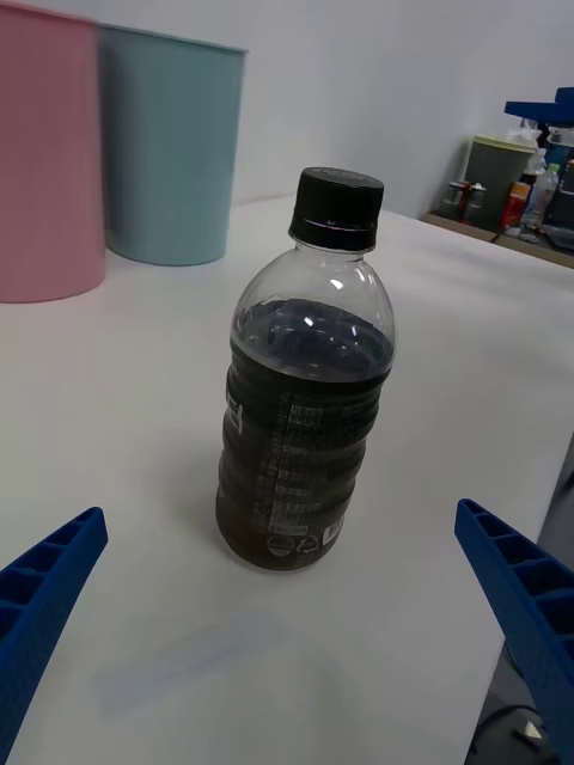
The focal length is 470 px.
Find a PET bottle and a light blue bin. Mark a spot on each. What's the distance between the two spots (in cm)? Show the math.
PET bottle: at (305, 395), depth ≈ 17.5 cm
Light blue bin: at (168, 150), depth ≈ 48.2 cm
Gap across the image ≈ 27.8 cm
Depth gap = 48.2 − 17.5 = 30.7 cm
Straight-line distance = √(gap across the image² + depth gap²) = √(27.8² + 30.7²) = 41.4 cm
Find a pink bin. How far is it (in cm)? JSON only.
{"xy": [41, 157], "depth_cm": 37.6}
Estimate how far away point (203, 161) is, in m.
0.51
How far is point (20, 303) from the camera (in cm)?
43.3
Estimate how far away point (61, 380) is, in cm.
34.5
